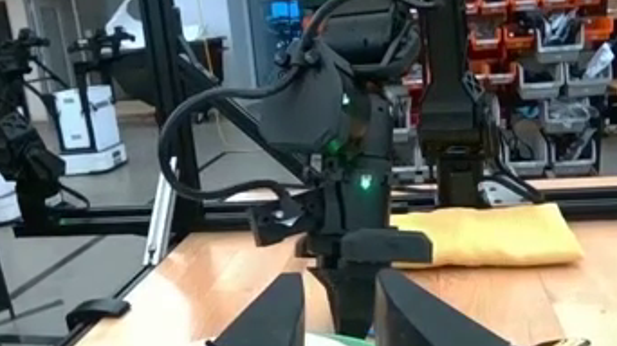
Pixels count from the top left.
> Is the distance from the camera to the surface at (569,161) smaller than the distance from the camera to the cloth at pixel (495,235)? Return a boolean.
false
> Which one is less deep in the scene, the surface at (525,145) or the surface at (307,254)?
the surface at (307,254)
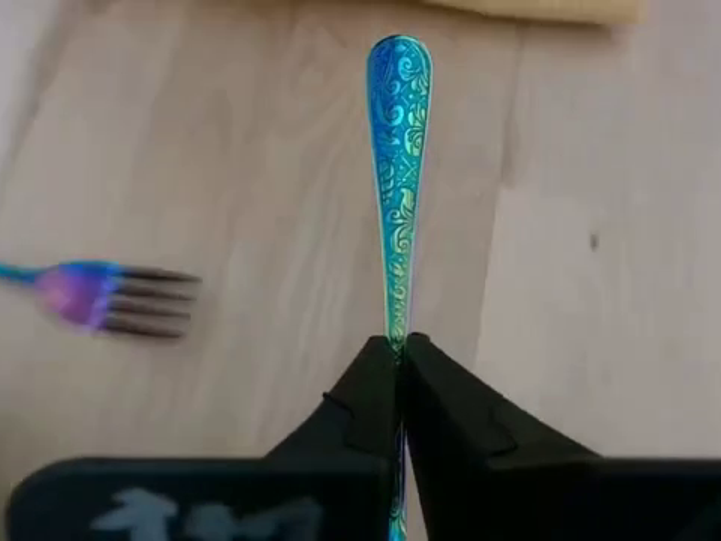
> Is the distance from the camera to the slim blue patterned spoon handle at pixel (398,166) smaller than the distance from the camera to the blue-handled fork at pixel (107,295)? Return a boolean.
true
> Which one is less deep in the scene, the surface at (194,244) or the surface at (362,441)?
the surface at (362,441)
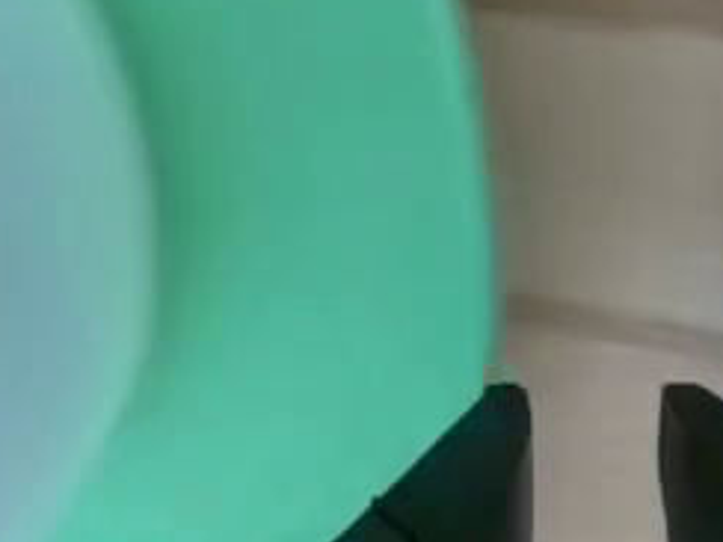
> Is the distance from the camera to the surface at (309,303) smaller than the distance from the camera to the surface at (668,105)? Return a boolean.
false
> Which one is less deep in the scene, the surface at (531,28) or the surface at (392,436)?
the surface at (531,28)
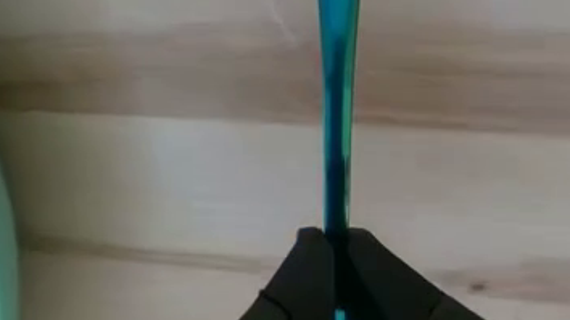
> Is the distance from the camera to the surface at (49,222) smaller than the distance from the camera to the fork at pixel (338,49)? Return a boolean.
false
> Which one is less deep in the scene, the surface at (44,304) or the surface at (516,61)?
the surface at (516,61)
